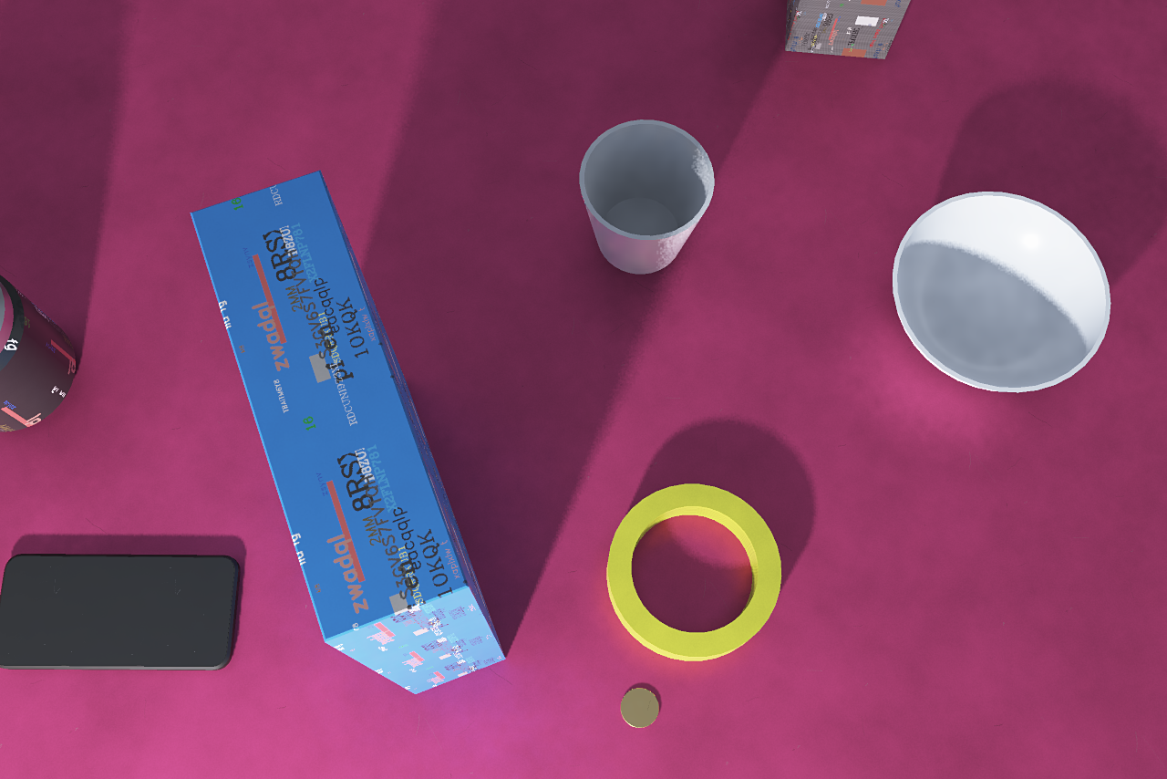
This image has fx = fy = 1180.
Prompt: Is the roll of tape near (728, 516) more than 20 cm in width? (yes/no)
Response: No.

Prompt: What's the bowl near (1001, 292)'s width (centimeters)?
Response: Looks like 13.5 cm.

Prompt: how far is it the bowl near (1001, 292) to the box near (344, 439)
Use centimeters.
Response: roughly 49.8 cm

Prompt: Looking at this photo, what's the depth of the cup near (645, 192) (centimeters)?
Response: That's 79.9 cm.

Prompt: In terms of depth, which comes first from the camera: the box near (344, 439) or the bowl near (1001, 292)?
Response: the box

